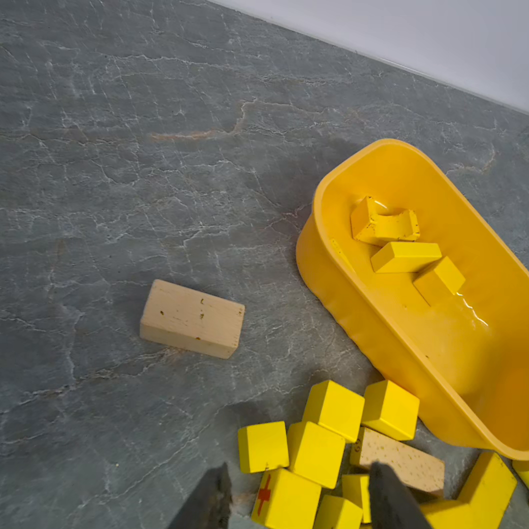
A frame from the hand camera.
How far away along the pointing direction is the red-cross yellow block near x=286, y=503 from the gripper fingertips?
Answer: ~2.4in
